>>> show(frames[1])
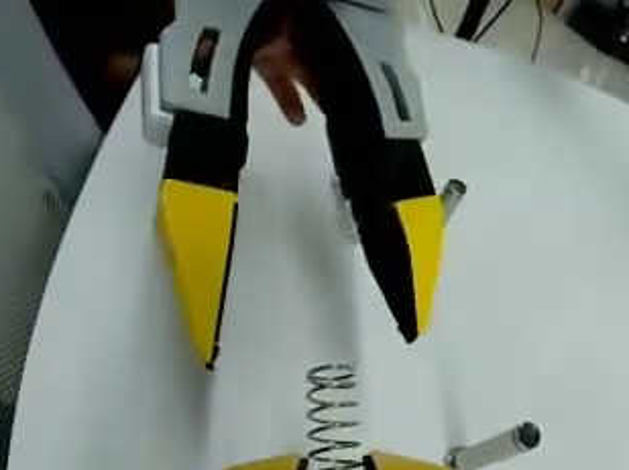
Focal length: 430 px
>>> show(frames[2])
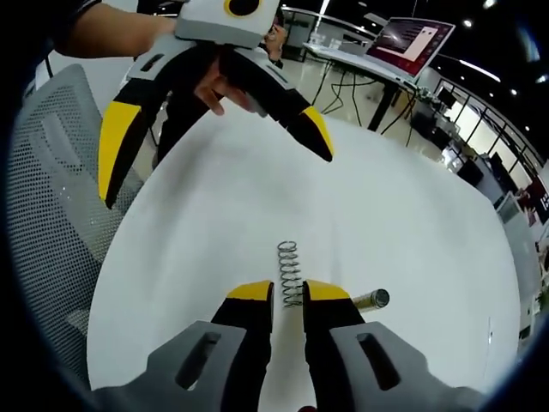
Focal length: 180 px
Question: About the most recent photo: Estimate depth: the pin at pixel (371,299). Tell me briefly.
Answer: Maybe 0.079m.

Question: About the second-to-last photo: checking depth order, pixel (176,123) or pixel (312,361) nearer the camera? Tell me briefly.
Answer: Pixel (176,123), I think.

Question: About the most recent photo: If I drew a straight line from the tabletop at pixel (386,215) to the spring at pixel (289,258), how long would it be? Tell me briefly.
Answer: Around 0.138m.

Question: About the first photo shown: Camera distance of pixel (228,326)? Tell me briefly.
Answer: 0.202m or so.

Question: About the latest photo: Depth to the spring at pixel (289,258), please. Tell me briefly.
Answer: Estimated at 0.143m.

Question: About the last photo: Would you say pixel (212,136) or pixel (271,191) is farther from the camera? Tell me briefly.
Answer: Pixel (212,136), I'd say.

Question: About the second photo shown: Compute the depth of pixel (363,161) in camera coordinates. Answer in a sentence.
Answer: I'd estimate 0.265m.

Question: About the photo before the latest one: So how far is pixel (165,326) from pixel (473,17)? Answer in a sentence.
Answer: I get 0.795m.

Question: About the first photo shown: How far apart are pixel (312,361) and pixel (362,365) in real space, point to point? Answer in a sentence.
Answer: That's roughly 0.025m.

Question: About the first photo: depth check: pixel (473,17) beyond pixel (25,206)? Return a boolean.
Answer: True

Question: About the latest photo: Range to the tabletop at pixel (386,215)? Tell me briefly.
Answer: Approximately 0.198m.

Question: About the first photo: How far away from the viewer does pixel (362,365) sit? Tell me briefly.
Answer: 0.201m from the camera.

